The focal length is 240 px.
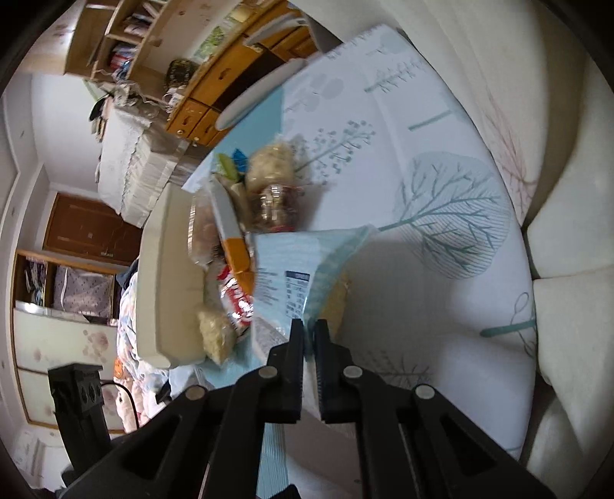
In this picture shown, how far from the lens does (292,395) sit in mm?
71

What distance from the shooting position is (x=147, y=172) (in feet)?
4.453

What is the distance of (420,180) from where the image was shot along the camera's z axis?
0.157 m

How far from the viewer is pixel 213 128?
47.24 inches

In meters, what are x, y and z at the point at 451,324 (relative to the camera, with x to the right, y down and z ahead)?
(0.094, 0.039, 0.130)

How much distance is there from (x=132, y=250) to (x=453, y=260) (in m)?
3.875

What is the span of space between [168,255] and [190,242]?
7.5 cm

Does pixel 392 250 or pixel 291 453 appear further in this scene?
pixel 291 453

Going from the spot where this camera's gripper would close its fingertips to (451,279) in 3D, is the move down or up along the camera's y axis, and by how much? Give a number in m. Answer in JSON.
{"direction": "up", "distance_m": 0.027}

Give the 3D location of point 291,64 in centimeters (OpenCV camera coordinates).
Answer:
(-3.0, -35.7, 30.4)

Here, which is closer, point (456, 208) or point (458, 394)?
point (458, 394)

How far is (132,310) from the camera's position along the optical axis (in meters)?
1.158

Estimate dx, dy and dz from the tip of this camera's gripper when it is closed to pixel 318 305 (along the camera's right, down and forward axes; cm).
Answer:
(0.5, -1.4, -0.2)

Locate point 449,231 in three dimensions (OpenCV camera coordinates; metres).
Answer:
(0.097, -0.023, 0.139)

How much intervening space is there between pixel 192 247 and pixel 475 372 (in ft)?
1.035

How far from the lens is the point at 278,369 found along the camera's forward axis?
0.083m

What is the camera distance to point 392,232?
0.169m

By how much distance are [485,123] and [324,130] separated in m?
0.172

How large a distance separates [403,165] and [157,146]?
1661 millimetres

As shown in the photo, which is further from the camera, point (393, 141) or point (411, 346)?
point (393, 141)

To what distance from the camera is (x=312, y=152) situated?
240mm

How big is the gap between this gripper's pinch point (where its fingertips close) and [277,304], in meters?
0.033

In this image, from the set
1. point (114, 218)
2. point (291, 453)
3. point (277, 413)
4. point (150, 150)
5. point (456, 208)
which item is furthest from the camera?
point (114, 218)

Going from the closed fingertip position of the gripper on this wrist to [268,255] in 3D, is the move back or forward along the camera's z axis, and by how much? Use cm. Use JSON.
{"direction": "forward", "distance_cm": 3.8}

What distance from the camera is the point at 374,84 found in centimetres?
19.4

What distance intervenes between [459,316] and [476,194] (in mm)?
84

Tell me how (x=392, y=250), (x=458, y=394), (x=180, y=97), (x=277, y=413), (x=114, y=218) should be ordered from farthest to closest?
(x=114, y=218)
(x=180, y=97)
(x=392, y=250)
(x=458, y=394)
(x=277, y=413)
